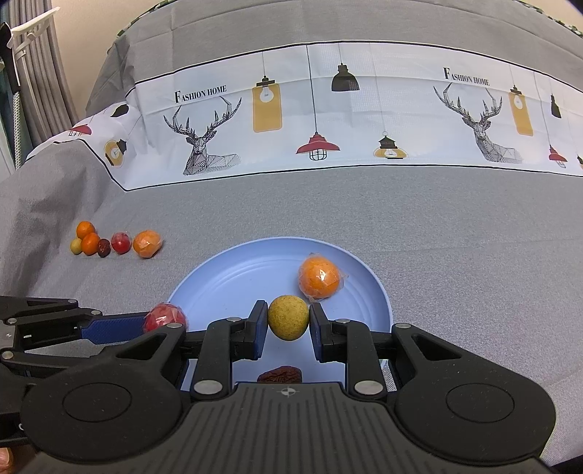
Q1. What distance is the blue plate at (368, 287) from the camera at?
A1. Approximately 9.2 inches.

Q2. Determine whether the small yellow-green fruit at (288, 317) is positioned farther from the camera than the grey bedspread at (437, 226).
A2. No.

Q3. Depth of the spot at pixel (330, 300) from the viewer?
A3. Approximately 9.7 inches.

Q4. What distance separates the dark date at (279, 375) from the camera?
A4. Approximately 7.0 inches.

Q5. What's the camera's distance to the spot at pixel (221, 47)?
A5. Approximately 19.3 inches.

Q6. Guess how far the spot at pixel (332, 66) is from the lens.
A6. Approximately 18.9 inches.

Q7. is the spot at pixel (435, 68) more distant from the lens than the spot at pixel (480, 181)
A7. Yes.

